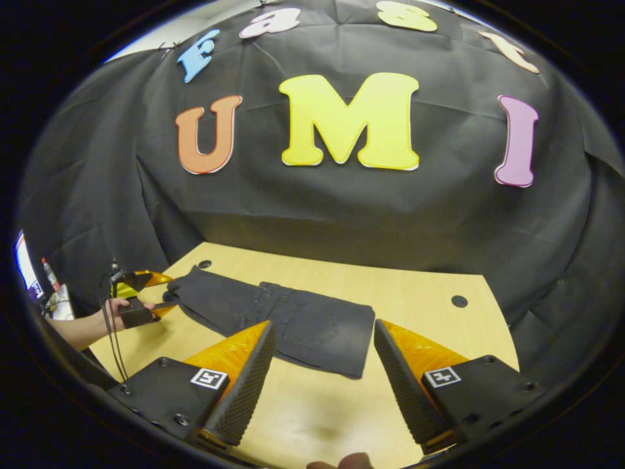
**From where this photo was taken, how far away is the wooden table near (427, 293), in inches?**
approx. 21 in

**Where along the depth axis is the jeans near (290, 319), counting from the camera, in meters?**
approx. 0.45 m

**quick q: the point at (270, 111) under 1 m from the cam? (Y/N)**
Y

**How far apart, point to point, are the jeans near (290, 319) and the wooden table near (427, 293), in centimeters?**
approx. 40 cm

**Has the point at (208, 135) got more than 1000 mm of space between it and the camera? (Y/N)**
N

